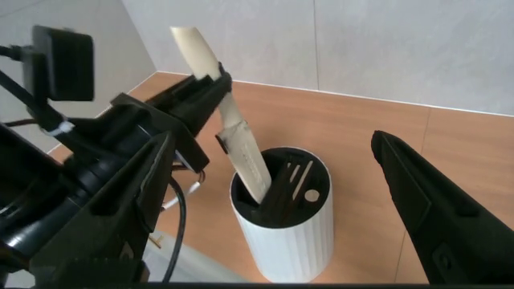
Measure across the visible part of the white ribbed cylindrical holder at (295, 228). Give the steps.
Actual size ≈ 13.5 cm
Edge pixels: (248, 243), (333, 217)
Size in pixels = √((333 − 248)² + (243 − 217)²) = 89 px
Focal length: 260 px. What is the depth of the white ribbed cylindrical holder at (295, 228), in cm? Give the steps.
Depth = focal length × actual size / size in pixels = 260 × 13.5 / 89 = 39.4 cm
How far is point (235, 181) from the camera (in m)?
0.40
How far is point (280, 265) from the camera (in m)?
0.40
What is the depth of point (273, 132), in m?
0.78
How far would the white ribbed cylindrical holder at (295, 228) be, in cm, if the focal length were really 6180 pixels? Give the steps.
Depth = focal length × actual size / size in pixels = 6180 × 13.5 / 89 = 937.4 cm
